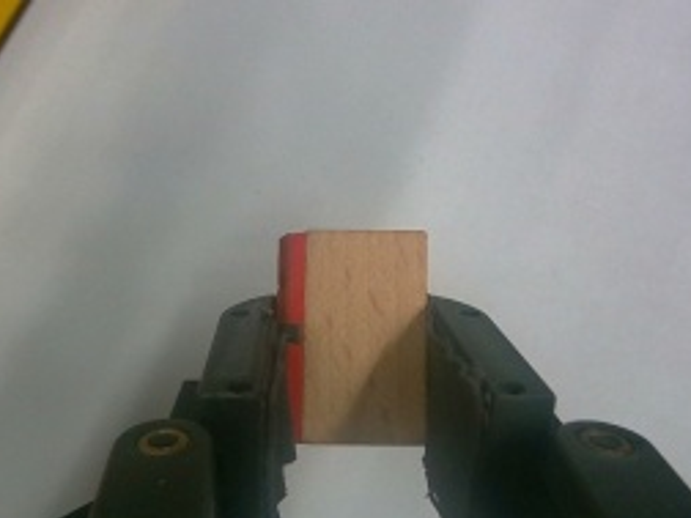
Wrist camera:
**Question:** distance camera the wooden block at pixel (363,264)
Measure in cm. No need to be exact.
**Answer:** ~9 cm.

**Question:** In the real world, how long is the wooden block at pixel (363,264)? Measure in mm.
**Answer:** ~31 mm.

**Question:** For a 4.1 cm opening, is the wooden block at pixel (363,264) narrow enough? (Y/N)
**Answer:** Y.

